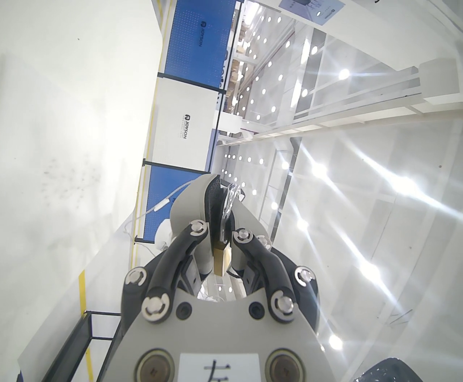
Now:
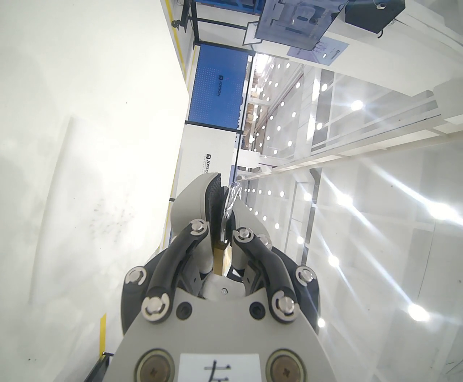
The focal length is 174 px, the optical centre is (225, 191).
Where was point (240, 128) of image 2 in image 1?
[223, 88]
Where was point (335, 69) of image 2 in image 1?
[328, 31]
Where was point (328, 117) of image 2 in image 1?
[315, 84]
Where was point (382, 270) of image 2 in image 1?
[343, 234]
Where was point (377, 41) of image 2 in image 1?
[374, 6]
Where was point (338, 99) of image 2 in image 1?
[326, 65]
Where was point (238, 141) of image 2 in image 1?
[220, 103]
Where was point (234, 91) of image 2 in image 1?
[218, 43]
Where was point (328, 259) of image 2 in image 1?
[297, 223]
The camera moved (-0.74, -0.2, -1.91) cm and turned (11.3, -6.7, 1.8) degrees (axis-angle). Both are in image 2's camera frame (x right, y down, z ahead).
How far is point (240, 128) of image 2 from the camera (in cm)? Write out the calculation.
Same point in image 1: (223, 88)
Lens distortion: small
Without the rotation = (223, 88) rotated by (-11.3, 6.7, -1.8) degrees = (240, 129)
Parallax in y = 129 - 128 = 1 px, too small to triangulate
Depth ~ 298.3 cm
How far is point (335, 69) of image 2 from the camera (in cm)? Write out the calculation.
Same point in image 1: (328, 31)
Lens distortion: too large to triangulate
Depth ~ 269.7 cm
